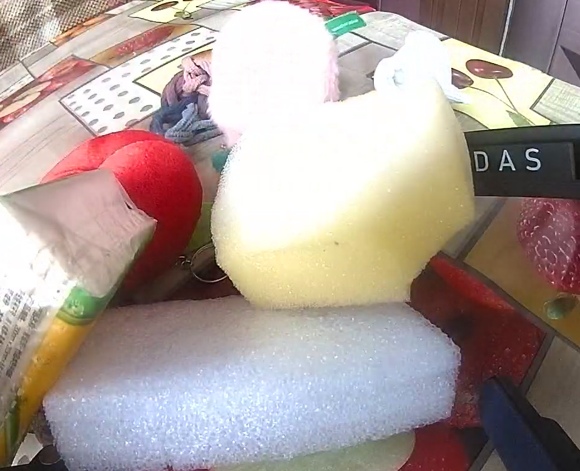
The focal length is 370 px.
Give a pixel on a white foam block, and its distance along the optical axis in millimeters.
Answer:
(256,385), 71 millimeters

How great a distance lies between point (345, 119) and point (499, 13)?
0.40 m

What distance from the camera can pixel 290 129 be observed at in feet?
0.33

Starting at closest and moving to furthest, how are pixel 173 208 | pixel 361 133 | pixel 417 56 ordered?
1. pixel 361 133
2. pixel 173 208
3. pixel 417 56

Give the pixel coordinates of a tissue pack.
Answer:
(25,294)

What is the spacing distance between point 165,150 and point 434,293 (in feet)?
0.35

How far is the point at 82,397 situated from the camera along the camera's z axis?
0.204 ft

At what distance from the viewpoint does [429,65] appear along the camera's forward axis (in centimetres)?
18.8

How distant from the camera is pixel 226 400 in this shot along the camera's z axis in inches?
2.73

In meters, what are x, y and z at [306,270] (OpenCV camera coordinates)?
(0.004, 0.008, 0.089)

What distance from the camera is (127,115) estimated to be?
23.8 cm

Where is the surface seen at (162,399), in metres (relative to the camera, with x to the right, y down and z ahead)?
(-0.026, 0.032, 0.067)

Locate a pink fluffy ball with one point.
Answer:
(274, 57)

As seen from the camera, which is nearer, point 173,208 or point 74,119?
point 173,208

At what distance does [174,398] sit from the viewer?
0.221 feet

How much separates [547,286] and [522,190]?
0.06 meters

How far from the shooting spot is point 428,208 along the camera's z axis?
3.39 inches

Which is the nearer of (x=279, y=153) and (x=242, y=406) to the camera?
(x=242, y=406)

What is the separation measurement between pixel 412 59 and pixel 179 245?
0.523ft

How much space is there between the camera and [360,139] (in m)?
0.09

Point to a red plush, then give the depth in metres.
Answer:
(153,179), 0.115 metres

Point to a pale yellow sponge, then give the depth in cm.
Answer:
(347,209), 8.3 cm

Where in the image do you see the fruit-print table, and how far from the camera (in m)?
[571, 367], 0.100 m
